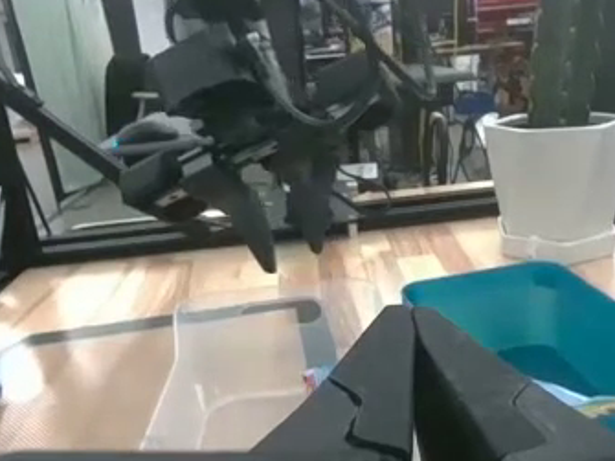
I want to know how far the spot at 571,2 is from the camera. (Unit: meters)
Approximately 0.528 meters
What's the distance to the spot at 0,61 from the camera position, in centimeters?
Approximately 72.2 centimeters
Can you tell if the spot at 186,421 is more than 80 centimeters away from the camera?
No
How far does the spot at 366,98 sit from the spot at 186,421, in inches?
Approximately 9.0 inches
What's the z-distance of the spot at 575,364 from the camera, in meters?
Approximately 0.420 meters
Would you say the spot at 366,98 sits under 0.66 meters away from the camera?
Yes
